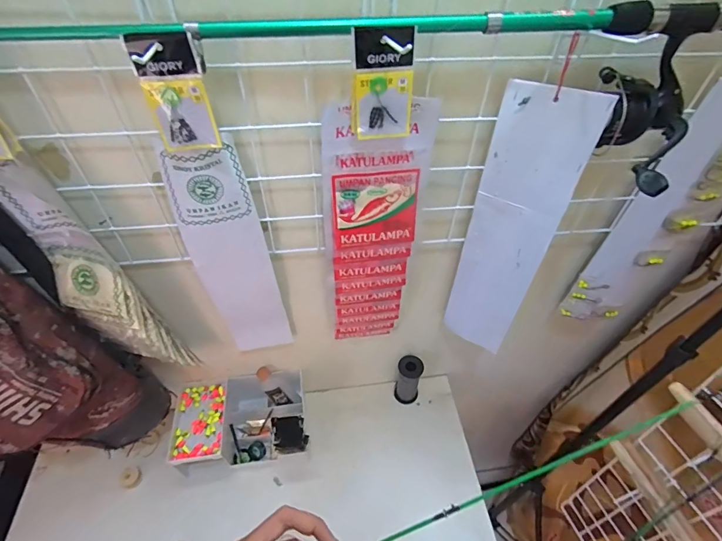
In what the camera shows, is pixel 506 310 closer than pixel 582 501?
Yes

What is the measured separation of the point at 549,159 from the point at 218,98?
34.3cm

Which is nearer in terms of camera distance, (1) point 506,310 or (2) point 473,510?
(1) point 506,310

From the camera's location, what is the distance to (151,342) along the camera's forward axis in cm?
52.7

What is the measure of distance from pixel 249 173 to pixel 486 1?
11.02 inches

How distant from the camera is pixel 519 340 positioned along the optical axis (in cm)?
82.1

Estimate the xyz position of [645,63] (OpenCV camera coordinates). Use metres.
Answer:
(0.269, -0.196, 0.376)

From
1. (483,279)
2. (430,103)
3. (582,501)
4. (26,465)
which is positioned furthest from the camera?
(582,501)

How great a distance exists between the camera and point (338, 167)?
0.43 meters

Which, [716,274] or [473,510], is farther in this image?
[473,510]

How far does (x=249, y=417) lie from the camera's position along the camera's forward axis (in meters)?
0.81

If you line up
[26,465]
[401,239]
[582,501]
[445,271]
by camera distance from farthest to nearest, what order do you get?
[582,501]
[26,465]
[445,271]
[401,239]

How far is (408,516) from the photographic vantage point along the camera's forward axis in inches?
26.74

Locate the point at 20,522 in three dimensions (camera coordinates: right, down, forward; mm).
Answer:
(-579, 430, 680)

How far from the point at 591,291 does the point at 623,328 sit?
0.24 m

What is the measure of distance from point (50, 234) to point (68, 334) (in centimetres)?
13.5

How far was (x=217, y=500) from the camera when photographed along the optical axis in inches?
28.01

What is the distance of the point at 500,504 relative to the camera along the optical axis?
3.924 ft

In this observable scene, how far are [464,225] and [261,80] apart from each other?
1.003ft

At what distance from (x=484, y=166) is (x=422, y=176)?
2.90 inches

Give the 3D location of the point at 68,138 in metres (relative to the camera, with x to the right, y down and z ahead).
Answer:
(-0.278, -0.126, 0.380)

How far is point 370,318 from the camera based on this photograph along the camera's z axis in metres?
0.64

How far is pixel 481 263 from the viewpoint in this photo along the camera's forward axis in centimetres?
54.7
